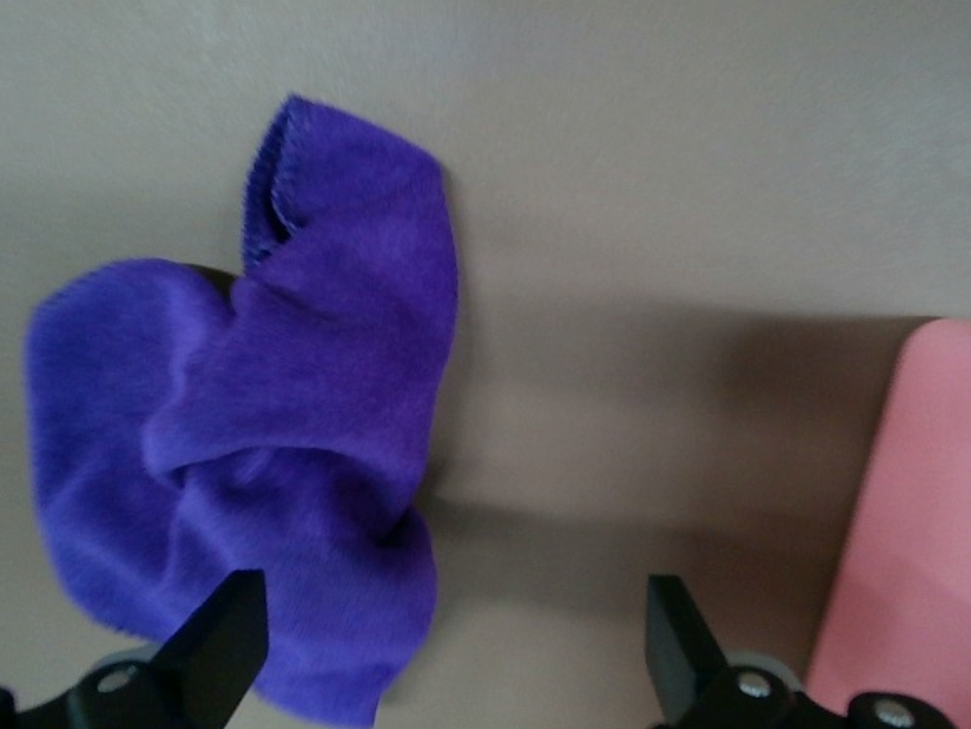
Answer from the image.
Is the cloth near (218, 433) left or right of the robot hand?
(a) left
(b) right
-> (a) left
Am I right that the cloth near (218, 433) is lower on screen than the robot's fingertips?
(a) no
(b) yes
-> (a) no
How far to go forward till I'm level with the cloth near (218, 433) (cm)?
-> 0.9 cm
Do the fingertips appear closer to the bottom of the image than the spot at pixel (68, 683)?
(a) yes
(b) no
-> (b) no
